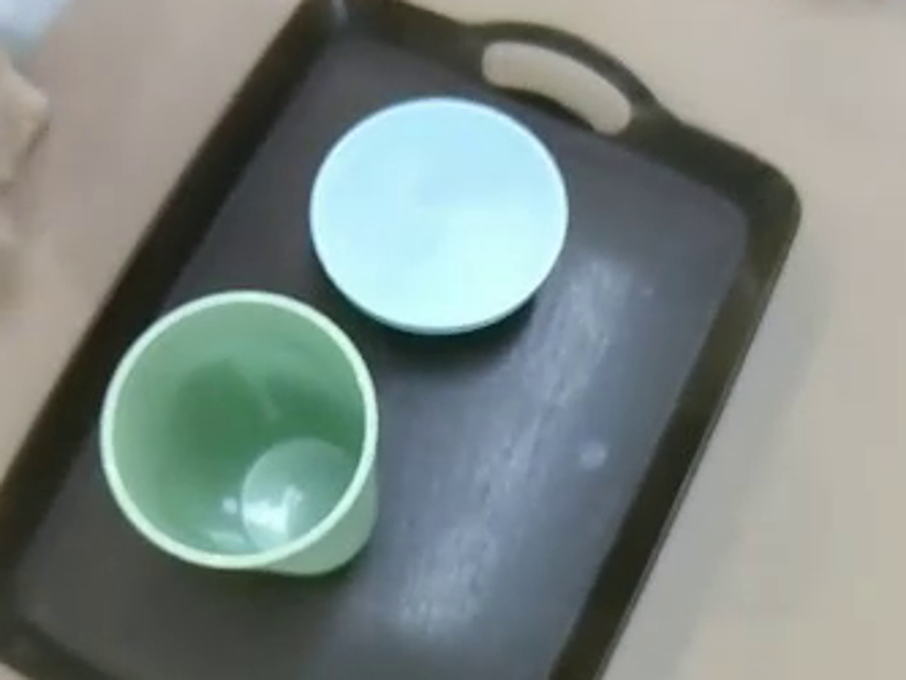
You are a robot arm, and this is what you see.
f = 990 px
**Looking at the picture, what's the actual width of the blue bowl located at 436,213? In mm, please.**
roughly 114 millimeters

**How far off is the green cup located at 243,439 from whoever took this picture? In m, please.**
roughly 0.424 meters

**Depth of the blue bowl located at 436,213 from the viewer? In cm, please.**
roughly 43.3 centimeters

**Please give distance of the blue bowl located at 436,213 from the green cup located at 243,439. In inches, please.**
roughly 5.2 inches

